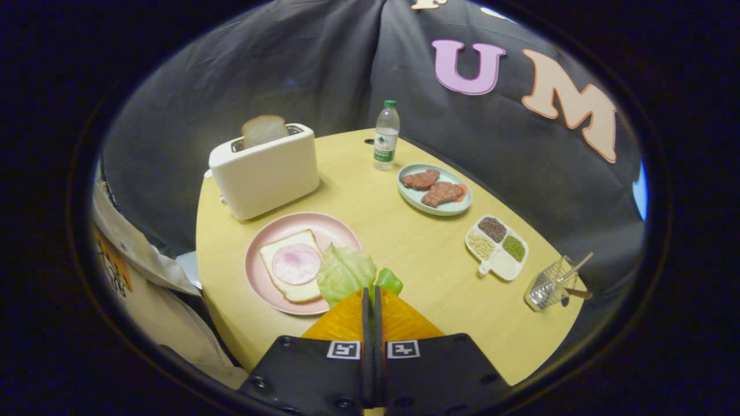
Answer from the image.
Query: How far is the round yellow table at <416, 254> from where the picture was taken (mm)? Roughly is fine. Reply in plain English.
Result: 342mm or so.
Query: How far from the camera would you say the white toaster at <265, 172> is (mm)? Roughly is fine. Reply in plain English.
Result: Approximately 304mm.
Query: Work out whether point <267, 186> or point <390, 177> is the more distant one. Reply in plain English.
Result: I'd go with point <390, 177>.
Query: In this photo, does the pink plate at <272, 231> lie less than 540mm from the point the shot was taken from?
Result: yes
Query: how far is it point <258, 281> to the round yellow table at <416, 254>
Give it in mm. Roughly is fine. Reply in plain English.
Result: About 284mm, straight-line.
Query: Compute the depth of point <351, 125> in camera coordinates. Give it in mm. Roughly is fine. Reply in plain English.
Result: 895mm.
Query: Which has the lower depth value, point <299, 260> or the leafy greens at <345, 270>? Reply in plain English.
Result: The leafy greens at <345, 270> is nearer the lens.
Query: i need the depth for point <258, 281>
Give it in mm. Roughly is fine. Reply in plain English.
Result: Approximately 245mm.
